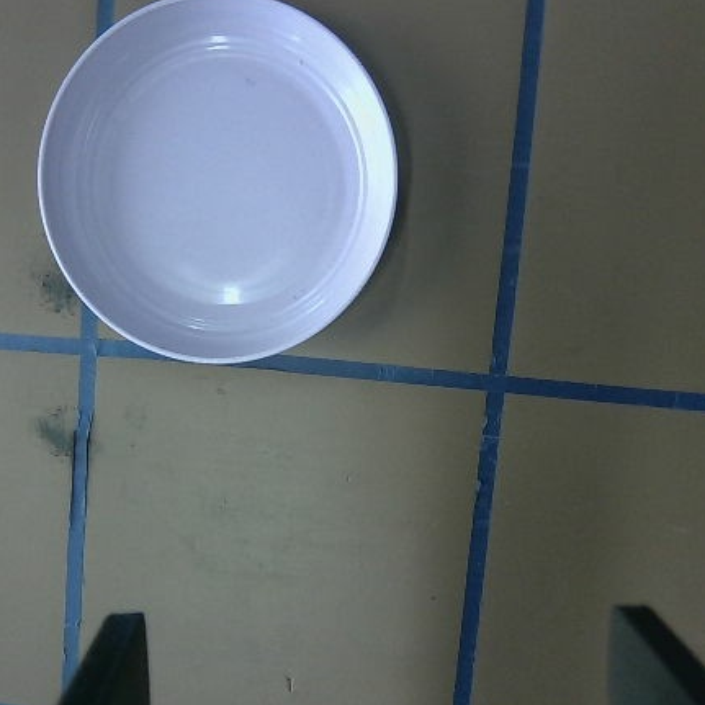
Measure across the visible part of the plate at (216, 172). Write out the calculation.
True size ~ 19.6 cm
Edge pixels: (38, 176), (395, 176)
Size in pixels = 395 - 38 = 357 px
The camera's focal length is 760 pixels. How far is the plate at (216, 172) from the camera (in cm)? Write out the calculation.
Distance = focal length * true size / size in pixels = 760 * 19.6 / 357 = 41.7 cm
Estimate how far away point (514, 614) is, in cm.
43.6
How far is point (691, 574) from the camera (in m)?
0.423
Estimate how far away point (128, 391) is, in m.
0.449
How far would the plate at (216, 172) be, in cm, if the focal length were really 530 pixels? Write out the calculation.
Distance = focal length * true size / size in pixels = 530 * 19.6 / 357 = 29.1 cm
